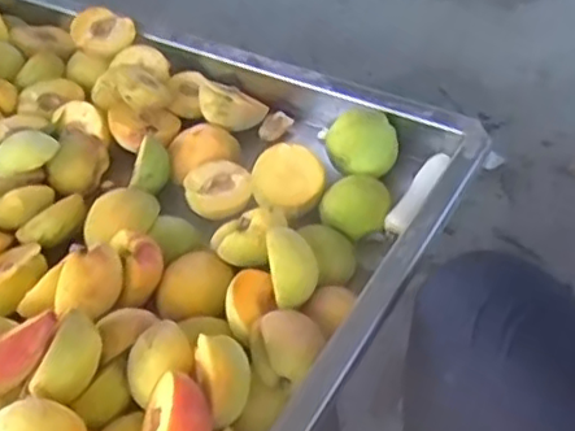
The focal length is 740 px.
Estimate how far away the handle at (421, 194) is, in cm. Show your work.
Opposite edges: (445, 153), (388, 233)
True size ≈ 8.3 cm
Size in pixels = √((445 − 388)² + (233 − 153)²) = 98 px
Distance = focal length × true size / size in pixels = 740 × 8.3 / 98 = 62.7 cm
